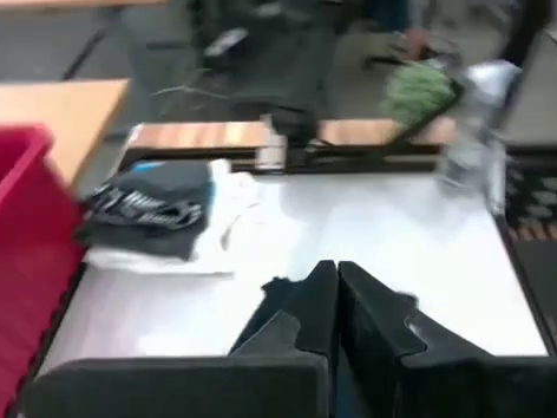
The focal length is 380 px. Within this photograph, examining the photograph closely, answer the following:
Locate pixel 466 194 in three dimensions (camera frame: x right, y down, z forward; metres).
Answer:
(0.357, -0.028, 0.703)

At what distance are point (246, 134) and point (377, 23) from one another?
68.44 inches

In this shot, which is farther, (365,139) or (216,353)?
(365,139)

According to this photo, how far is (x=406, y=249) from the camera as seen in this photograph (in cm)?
63.8

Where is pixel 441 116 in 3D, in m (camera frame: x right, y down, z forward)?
(0.300, -0.170, 0.683)

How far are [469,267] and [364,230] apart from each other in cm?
18.2

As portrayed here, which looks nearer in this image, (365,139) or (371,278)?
(371,278)

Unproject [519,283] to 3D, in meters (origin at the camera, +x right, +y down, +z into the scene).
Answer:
(0.380, 0.118, 0.574)

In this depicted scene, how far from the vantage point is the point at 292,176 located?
2.576 ft

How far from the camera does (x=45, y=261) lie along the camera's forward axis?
0.549m

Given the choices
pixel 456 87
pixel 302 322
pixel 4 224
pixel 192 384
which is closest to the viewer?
pixel 192 384

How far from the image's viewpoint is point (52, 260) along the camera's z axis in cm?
56.4

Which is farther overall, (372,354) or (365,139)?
(365,139)

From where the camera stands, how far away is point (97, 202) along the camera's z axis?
2.003ft

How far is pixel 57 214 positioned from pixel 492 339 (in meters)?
0.650

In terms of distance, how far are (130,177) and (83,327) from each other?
0.241 metres

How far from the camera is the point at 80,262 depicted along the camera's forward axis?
2.095 feet

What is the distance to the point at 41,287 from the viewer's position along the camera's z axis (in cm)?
54.5

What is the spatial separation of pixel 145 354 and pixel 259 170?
15.77 inches

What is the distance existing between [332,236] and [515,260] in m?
0.303

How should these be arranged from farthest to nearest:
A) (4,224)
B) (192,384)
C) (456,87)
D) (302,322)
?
(456,87)
(4,224)
(302,322)
(192,384)

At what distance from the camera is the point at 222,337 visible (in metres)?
0.559

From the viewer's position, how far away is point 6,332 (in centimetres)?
48.2
